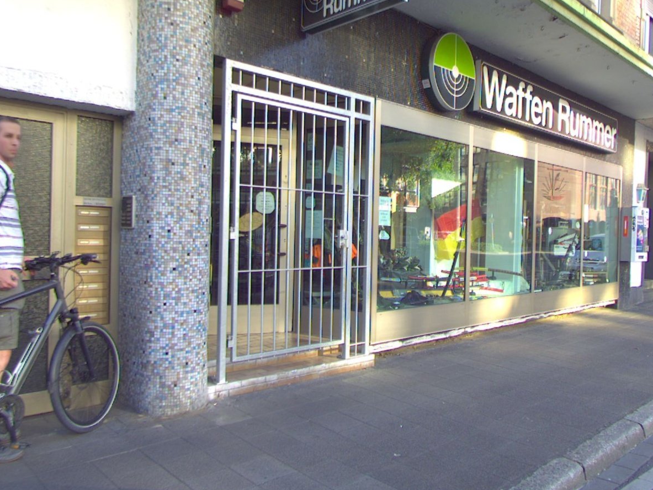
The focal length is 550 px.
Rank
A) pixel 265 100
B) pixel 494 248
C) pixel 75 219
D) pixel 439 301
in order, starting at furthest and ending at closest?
1. pixel 494 248
2. pixel 439 301
3. pixel 265 100
4. pixel 75 219

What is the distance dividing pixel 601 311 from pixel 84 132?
357 inches

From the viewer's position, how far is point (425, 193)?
7.93 metres

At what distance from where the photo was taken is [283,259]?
19.6 ft

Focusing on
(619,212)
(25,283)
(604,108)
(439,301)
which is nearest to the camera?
(25,283)

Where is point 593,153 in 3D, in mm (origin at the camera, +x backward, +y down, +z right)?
(-9407, -1527, 4627)

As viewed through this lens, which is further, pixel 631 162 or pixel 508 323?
pixel 631 162

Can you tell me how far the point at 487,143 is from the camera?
277 inches

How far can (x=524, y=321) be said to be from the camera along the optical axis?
8.38 meters

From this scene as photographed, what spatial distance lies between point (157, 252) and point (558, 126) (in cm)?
636

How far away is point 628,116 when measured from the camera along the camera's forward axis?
34.4 ft

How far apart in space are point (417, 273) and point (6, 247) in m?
5.06

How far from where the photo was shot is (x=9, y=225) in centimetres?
337

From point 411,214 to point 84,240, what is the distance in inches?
199

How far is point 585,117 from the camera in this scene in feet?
28.6

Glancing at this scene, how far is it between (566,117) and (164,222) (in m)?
6.46

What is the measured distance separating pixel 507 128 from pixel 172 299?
531 centimetres

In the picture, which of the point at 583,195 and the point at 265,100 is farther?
the point at 583,195

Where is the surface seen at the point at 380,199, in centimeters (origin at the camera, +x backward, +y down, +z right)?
(-568, -45, 56)

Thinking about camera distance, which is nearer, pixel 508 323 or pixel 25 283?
pixel 25 283

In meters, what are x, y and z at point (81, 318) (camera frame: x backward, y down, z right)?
(-4.24, 0.54, -1.87)

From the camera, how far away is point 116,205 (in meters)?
4.40

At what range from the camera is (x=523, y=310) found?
783cm
